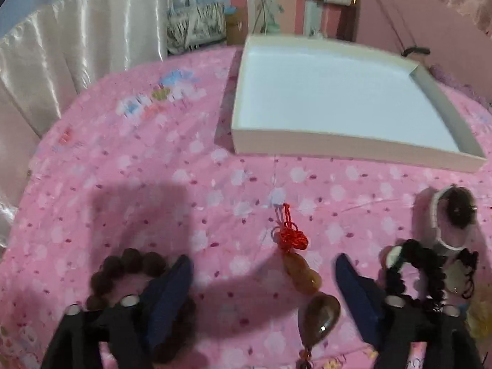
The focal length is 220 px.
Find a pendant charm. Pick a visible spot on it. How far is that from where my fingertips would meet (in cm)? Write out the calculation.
Where the fingertips would meet: pixel (261, 258), depth ≈ 13.1 cm
Pendant charm: pixel (303, 269), depth ≈ 14.6 cm
Forward = object depth − fingertip depth = 14.6 − 13.1 = 1.5 cm
Right of the fingertips ≈ 2.9 cm
Down from the fingertips ≈ 1.3 cm
Straight-line distance = √(forward² + right² + down²) = √(1.5² + 2.9² + 1.3²) = 3.5 cm
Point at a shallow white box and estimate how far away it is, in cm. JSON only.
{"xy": [333, 153], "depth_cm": 19.2}
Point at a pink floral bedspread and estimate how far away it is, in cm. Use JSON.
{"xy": [149, 174], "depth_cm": 18.8}
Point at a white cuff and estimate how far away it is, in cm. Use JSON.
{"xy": [442, 220], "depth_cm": 16.7}
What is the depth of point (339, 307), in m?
0.13
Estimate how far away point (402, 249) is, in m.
0.15
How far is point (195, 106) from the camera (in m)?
0.23
